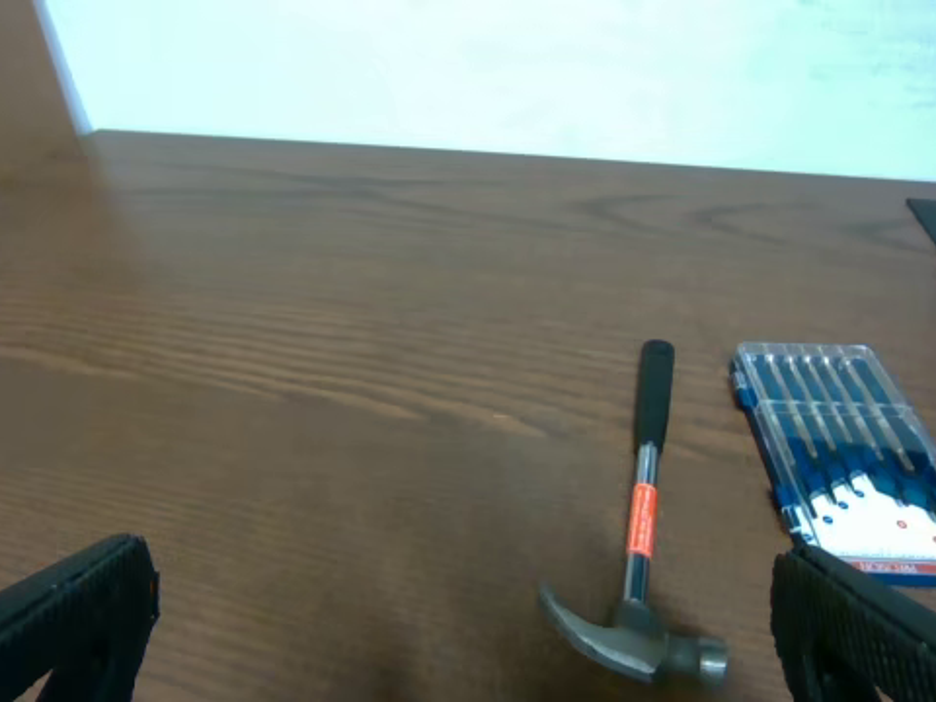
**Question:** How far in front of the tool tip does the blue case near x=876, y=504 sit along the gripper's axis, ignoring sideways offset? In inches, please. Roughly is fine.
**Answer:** 5

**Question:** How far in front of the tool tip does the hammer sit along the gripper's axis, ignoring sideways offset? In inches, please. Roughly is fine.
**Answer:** 3

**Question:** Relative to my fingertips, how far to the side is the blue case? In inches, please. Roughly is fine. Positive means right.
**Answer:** 7

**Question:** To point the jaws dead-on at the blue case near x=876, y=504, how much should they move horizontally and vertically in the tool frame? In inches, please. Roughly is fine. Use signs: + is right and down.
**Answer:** 7, 4

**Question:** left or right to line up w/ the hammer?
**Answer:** right

